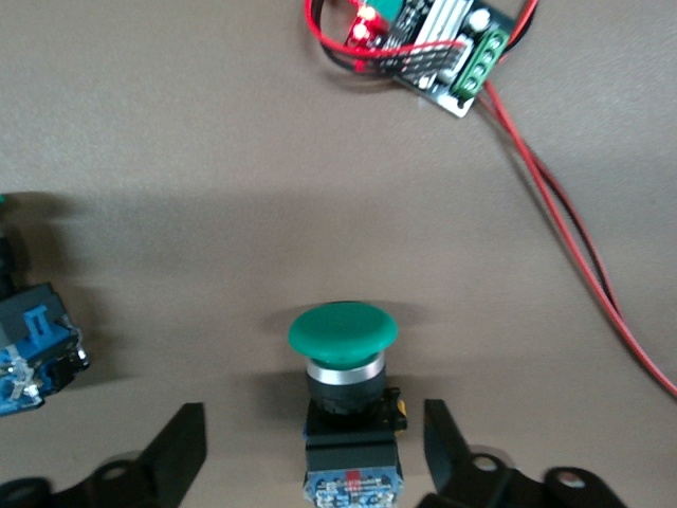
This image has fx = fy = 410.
Distance of the point at <596, 216> from the lens?
Options: 6.1 in | 3.0 in
Answer:
6.1 in
Depth to the point at <194, 365>, please.
Options: 6.7 in | 12.9 in | 24.8 in
Answer:
6.7 in
Which is farther away in this picture, the point at <337, 25> or the point at <144, 439>?
Options: the point at <337, 25> | the point at <144, 439>
Answer:
the point at <144, 439>
So how far away from us is the point at <508, 96> in this picture?
Options: 5.8 in | 10.0 in
Answer:
5.8 in
